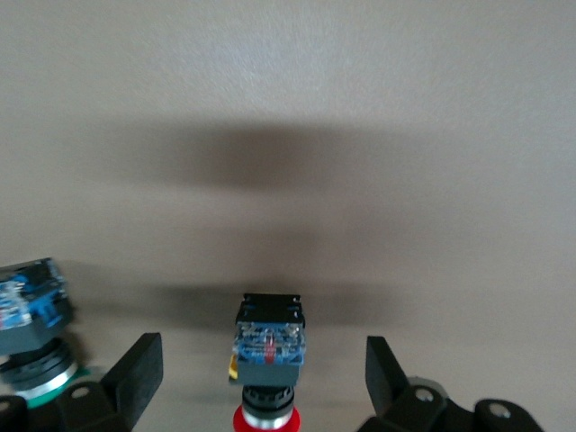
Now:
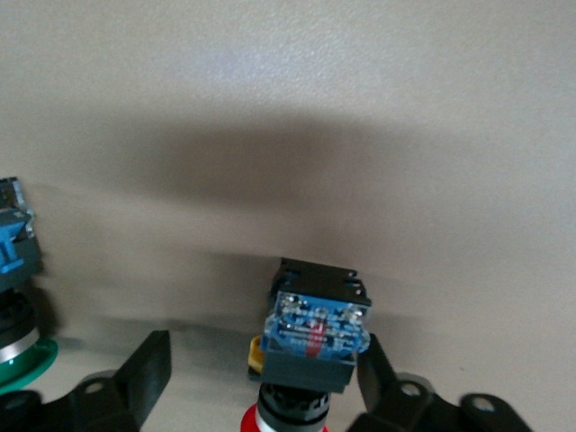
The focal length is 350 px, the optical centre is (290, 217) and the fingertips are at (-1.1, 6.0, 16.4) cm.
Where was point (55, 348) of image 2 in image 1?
[89, 374]
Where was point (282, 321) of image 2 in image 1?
[245, 341]
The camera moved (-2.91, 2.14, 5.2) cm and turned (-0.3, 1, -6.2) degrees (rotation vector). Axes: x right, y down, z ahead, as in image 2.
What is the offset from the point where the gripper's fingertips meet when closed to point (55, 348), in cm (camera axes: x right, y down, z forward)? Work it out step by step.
Match in image 1: (89, 374)
Lens distortion: small
With the camera's turn undone = (89, 374) rotated by (0.3, -1, 6.2) degrees = (65, 350)
Parallax in x = 65 − 55 = 10 px
Pixels from centre = 65 − 290 = -225 px
Depth = (focal length × move right − pixels from centre × move ahead) / parallax = (350 × (-2.91) − (-225) × 5.2) / 10 = (-1018.5 − (-1170)) / 10 = 151.5 / 10 = 15.2 cm
Right of the camera ≈ -10.3 cm
Down from the camera ≈ 5.8 cm
From the fingertips = (right, down, depth) − fingertips = (-10.3, 5.8, 15.2) − (-1.1, 6.0, 16.4) = (-9.2, -0.2, -1.2) cm
Between the fingers? no
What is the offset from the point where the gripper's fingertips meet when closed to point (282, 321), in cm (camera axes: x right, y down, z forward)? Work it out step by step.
Match in image 1: (245, 341)
Lens distortion: small
With the camera's turn undone = (245, 341) rotated by (0.3, -1, 6.2) degrees = (226, 333)
Parallax in x = 226 − 282 = -56 px
Pixels from centre = 226 − 290 = -64 px
Depth = (focal length × move right − pixels from centre × move ahead) / parallax = (350 × (-2.91) − (-64) × 5.2) / (-56) = (-1018.5 − (-332.8)) / (-56) = -685.7 / (-56) = 12.2 cm
Right of the camera = (x − centre x) × depth / focal length = (282 − 290) × 12.2 / 350 = -0.3 cm
Down from the camera = (y − centre y) × depth / focal length = (321 − 217) × 12.2 / 350 = 3.6 cm
From the fingertips = (right, down, depth) − fingertips = (-0.3, 3.6, 12.2) − (-1.1, 6.0, 16.4) = (0.8, -2.4, -4.2) cm
Between the fingers? no
